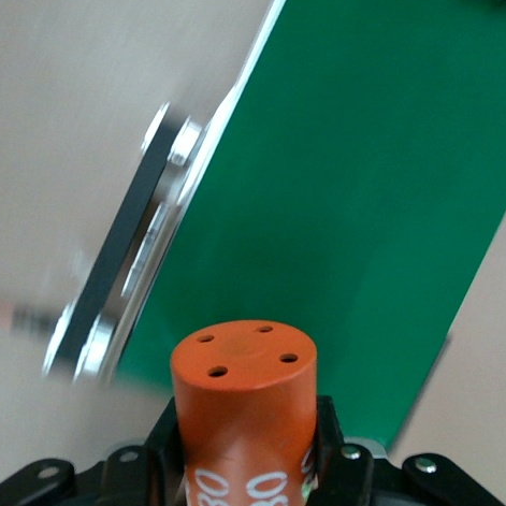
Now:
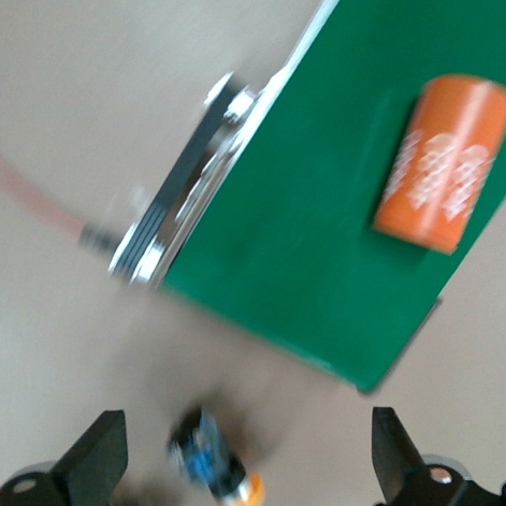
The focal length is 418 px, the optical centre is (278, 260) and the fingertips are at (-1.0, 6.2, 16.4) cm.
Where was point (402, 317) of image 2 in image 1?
[411, 364]
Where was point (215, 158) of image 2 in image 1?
[161, 211]
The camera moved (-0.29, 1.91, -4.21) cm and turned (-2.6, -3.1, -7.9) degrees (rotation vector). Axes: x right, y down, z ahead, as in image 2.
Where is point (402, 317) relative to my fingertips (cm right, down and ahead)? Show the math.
Match in image 1: (411, 364)
Lens distortion: small
Corrected for the turn = (411, 364) rotated by (2.6, 3.1, 7.9) degrees = (420, 365)
Disparity in y = 365 − 317 = 48 px
Pixels from centre = 365 − 260 = 105 px
Depth = (focal length × move down − pixels from centre × move ahead) / disparity = (418 × 1.91 − 105 × (-4.21)) / 48 = (798.38 − (-442.05)) / 48 = 1240.43 / 48 = 25.8 cm
Right of the camera = (x − centre x) × depth / focal length = (402 − 278) × 25.8 / 418 = 7.7 cm
Down from the camera = (y − centre y) × depth / focal length = (317 − 260) × 25.8 / 418 = 3.5 cm
From the fingertips = (right, down, depth) − fingertips = (7.7, 3.5, 25.8) − (-1.0, 6.2, 16.4) = (8.7, -2.7, 9.4) cm
Is that point where the fingertips would close? no
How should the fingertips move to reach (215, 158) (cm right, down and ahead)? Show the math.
Match in image 1: (161, 211)
Lens distortion: small
Corrected for the turn = (161, 211) rotated by (2.6, 3.1, 7.9) degrees = (193, 178)
Disparity in x = 193 − 215 = -22 px
Pixels from centre = 193 − 278 = -85 px
Depth = (focal length × move right − pixels from centre × move ahead) / disparity = (418 × (-0.29) − (-85) × (-4.21)) / (-22) = (-121.22 − 357.85) / (-22) = -479.07 / (-22) = 21.8 cm
Right of the camera = (x − centre x) × depth / focal length = (215 − 278) × 21.8 / 418 = -3.3 cm
Down from the camera = (y − centre y) × depth / focal length = (158 − 260) × 21.8 / 418 = -5.3 cm
From the fingertips = (right, down, depth) − fingertips = (-3.3, -5.3, 21.8) − (-1.0, 6.2, 16.4) = (-2.3, -11.5, 5.4) cm
Is that point where the fingertips would close? no
